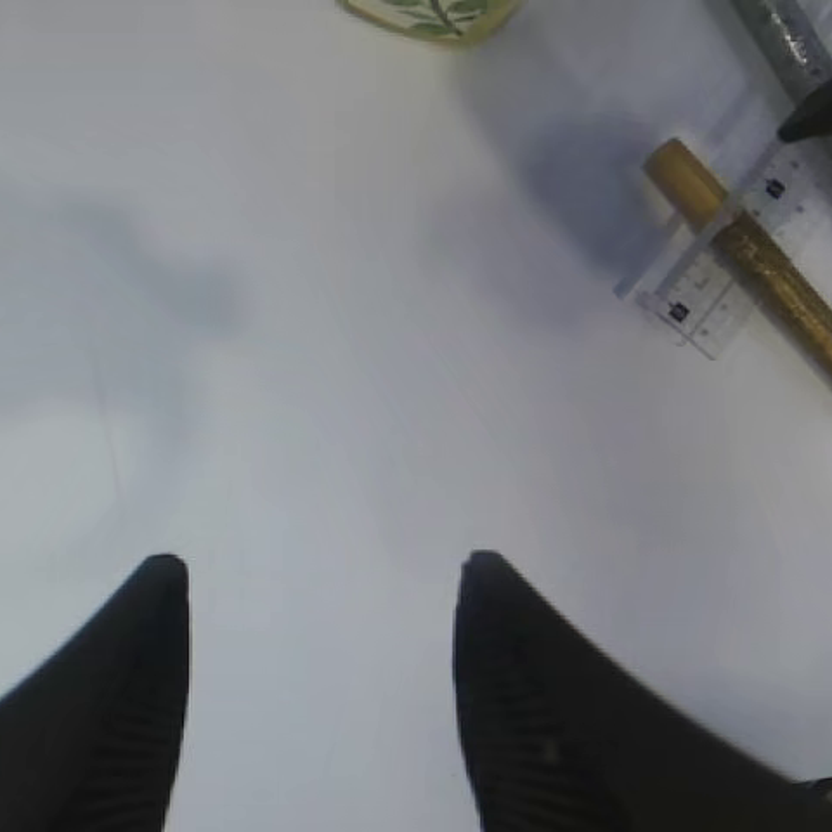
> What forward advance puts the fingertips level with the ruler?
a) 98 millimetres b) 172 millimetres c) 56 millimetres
b
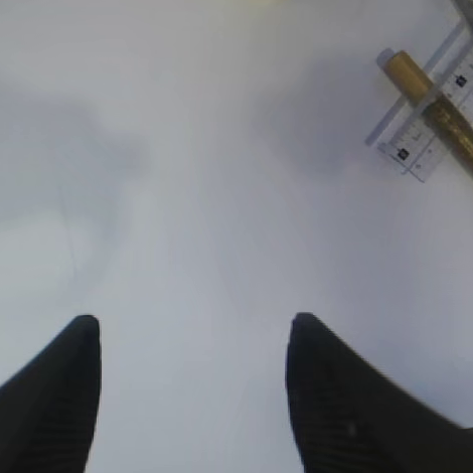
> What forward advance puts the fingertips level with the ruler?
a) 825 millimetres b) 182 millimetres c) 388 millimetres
b
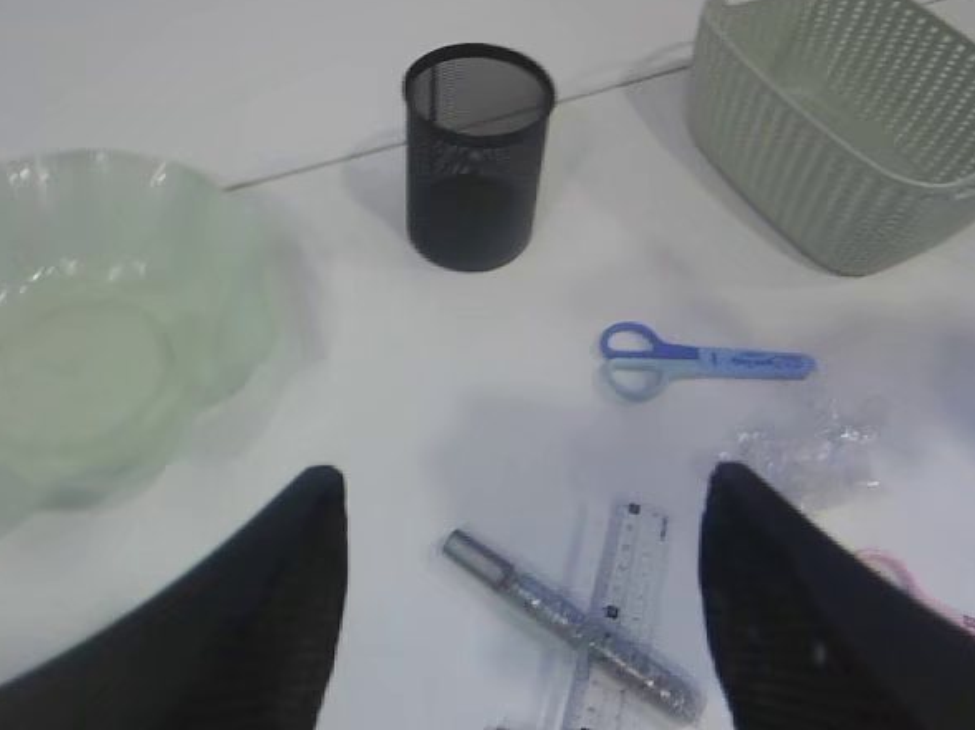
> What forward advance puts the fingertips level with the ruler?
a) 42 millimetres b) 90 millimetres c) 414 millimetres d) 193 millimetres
d
